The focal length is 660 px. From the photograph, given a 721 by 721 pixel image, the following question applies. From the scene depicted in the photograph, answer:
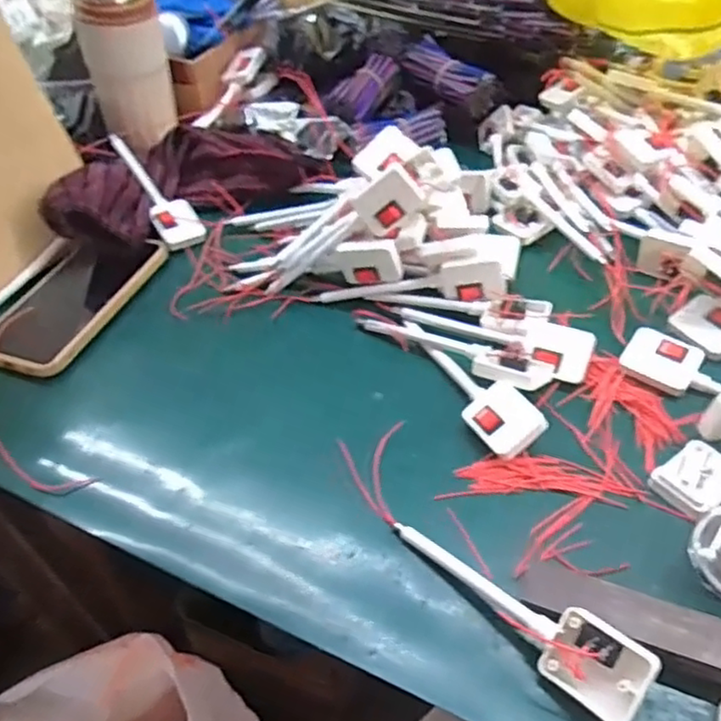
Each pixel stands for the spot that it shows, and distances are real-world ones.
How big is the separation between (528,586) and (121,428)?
11.64 inches

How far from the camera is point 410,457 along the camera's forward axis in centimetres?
42.5

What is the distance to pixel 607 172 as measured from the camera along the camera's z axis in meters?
0.578

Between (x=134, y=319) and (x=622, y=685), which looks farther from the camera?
(x=134, y=319)

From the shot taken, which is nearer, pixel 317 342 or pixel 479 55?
pixel 317 342

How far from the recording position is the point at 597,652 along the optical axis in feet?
0.987

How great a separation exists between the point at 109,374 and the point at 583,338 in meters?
0.348

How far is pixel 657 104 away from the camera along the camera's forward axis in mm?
642

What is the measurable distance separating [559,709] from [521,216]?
40.1 centimetres

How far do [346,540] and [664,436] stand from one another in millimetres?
216

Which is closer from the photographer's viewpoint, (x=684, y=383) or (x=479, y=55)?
(x=684, y=383)

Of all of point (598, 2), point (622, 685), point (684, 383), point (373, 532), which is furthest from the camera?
point (598, 2)

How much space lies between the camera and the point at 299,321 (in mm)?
523

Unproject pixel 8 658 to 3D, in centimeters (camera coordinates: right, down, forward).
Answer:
(-59.2, 50.4, 112.2)

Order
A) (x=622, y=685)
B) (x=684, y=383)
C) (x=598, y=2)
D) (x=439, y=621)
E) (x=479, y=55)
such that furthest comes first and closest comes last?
(x=479, y=55) > (x=598, y=2) > (x=684, y=383) > (x=439, y=621) > (x=622, y=685)

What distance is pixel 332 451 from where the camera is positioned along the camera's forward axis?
436mm

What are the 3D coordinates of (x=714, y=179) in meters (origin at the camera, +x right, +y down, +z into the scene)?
(0.292, -0.148, 0.544)

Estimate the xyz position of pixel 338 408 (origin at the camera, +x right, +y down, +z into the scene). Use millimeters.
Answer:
(-15, 34, 466)

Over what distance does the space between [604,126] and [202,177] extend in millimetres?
374

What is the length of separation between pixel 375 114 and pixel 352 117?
0.038 meters

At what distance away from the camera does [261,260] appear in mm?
557

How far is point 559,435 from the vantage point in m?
0.422

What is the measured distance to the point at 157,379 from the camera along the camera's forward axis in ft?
1.642
